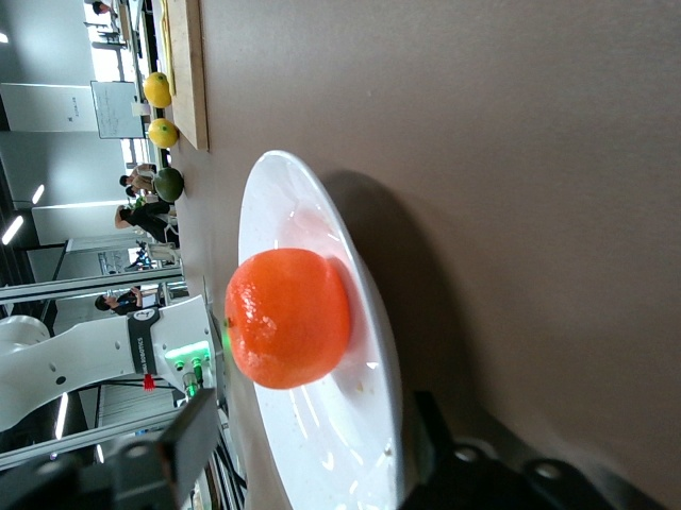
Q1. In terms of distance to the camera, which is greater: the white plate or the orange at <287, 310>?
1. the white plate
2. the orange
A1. 1

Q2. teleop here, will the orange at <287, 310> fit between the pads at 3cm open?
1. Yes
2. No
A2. 2

